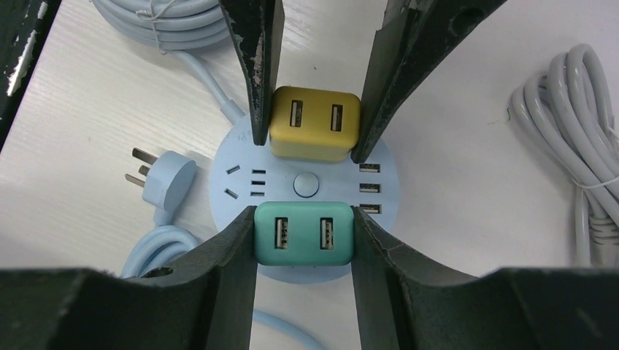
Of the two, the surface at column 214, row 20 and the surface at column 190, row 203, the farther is the surface at column 190, row 203.
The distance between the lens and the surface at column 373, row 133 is 13cm.
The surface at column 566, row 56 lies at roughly 19cm from the camera.
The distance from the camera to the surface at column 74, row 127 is 21cm.
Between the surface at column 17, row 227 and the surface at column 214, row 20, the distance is 20cm.
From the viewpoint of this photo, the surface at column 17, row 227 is 22cm away.
